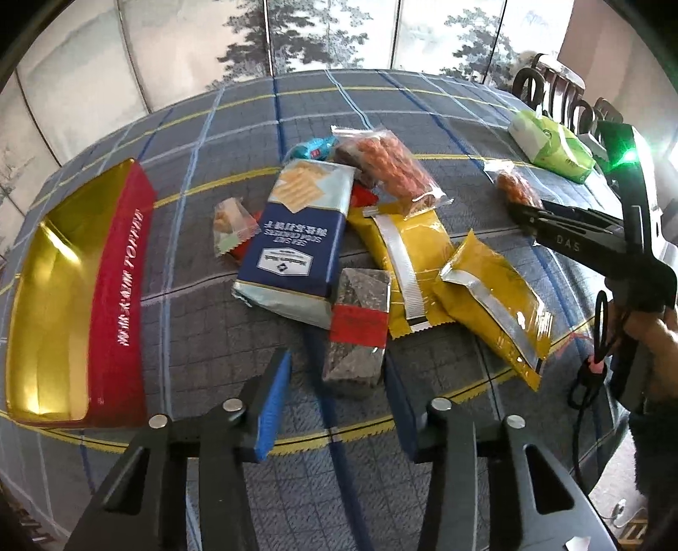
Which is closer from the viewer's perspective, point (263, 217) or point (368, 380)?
point (368, 380)

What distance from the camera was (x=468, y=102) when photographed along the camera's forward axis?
34.6cm

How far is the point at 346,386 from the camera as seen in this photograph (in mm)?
103

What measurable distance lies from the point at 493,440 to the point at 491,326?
85 mm

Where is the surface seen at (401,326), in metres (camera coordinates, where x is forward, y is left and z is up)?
(0.137, -0.035, -0.021)

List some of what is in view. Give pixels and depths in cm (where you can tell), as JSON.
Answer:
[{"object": "chairs", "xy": [564, 99]}, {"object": "dark bar", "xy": [358, 331], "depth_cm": 11.4}, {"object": "small blue packet", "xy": [312, 148], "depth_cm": 17.7}]

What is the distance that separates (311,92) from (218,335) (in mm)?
373

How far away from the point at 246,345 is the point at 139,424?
0.092 m

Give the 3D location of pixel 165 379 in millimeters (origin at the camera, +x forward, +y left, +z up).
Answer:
(133, 110, -58)

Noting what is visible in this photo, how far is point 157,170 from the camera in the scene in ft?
0.760

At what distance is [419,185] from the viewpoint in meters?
0.170

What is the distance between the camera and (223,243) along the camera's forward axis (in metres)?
0.149

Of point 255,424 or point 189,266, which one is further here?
point 189,266

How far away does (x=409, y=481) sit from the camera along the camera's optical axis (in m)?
0.109

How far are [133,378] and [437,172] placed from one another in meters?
0.304

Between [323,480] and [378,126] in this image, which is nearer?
[323,480]

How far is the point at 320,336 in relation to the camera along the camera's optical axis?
0.490 feet

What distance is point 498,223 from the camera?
198mm
